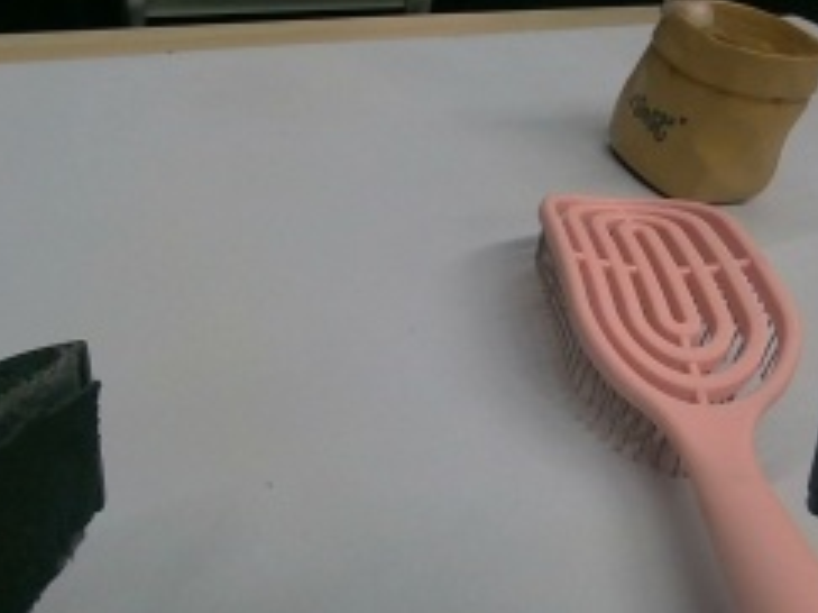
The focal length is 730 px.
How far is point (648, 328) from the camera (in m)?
0.223
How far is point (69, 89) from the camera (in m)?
0.352
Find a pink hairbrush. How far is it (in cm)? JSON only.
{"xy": [674, 351], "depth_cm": 21.8}
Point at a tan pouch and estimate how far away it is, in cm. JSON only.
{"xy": [718, 99], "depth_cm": 32.0}
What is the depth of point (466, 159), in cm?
35.8
